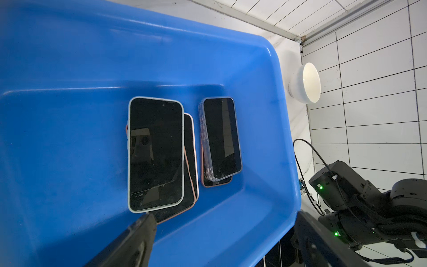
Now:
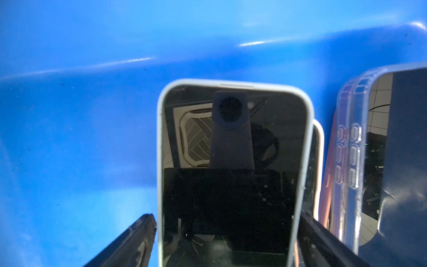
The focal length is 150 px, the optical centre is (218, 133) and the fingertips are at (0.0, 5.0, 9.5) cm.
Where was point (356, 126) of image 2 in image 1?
[202, 116]
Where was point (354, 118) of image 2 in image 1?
[201, 113]
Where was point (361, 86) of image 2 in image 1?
[201, 103]
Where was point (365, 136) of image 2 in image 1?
[205, 119]
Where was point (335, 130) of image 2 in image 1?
[199, 119]
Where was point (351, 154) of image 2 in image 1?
[203, 126]
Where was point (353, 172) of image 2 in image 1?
[205, 132]
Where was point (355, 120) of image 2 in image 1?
[202, 114]
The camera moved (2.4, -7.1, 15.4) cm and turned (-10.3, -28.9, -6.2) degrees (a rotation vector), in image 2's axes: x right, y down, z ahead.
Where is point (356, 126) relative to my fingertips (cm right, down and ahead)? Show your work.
Match in image 1: (202, 116)
Lens distortion: small
Without the rotation = (202, 116) rotated by (10.3, 28.9, 6.2) degrees = (286, 87)
Parallax in x = 286 - 356 = -70 px
Pixels from centre = 286 - 218 = 68 px
Depth = (focal length * move right - pixels from centre * move ahead) / parallax = (150 * 2.4 - 68 * 15.4) / (-70) = (360 - 1047.2) / (-70) = -687.2 / (-70) = 9.8 cm
Right of the camera = (x - centre x) * depth / focal length = (356 - 218) * 9.8 / 150 = 9.0 cm
Down from the camera = (y - centre y) * depth / focal length = (126 - 133) * 9.8 / 150 = -0.5 cm
Offset = (right, down, depth) - fingertips = (9.0, -0.5, 9.8) - (0.0, 5.0, 9.5) = (9.0, -5.5, 0.3) cm
Between the fingers? no
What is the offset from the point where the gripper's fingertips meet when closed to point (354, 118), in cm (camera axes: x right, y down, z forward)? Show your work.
Match in image 1: (201, 113)
Lens distortion: small
Without the rotation = (201, 113) rotated by (10.3, 28.9, 6.2) degrees = (285, 84)
Parallax in x = 285 - 354 = -69 px
Pixels from centre = 285 - 218 = 67 px
Depth = (focal length * move right - pixels from centre * move ahead) / parallax = (150 * 2.4 - 67 * 15.4) / (-69) = (360 - 1031.8) / (-69) = -671.8 / (-69) = 9.7 cm
Right of the camera = (x - centre x) * depth / focal length = (354 - 218) * 9.7 / 150 = 8.8 cm
Down from the camera = (y - centre y) * depth / focal length = (118 - 133) * 9.7 / 150 = -1.0 cm
Offset = (right, down, depth) - fingertips = (8.8, -1.0, 9.7) - (0.0, 5.0, 9.5) = (8.8, -6.0, 0.2) cm
Between the fingers? no
